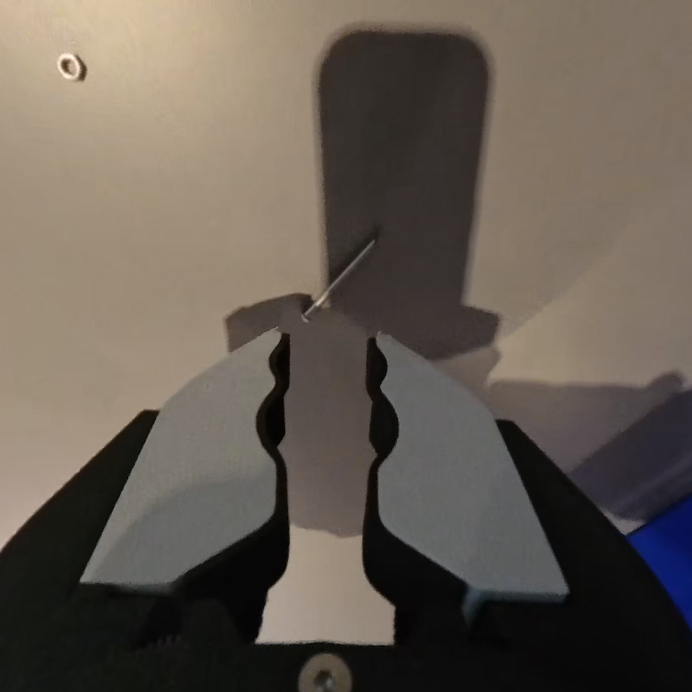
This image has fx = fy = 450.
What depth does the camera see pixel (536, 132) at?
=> Roughly 14.5 centimeters
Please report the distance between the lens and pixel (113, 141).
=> Roughly 12.5 centimeters
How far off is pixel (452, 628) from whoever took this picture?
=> Roughly 5.6 centimeters
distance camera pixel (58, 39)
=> Roughly 11.2 centimeters
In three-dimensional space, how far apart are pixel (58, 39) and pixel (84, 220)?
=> Roughly 4.4 centimeters
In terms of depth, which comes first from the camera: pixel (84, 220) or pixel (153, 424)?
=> Pixel (153, 424)
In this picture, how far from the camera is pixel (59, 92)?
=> Roughly 11.7 centimeters
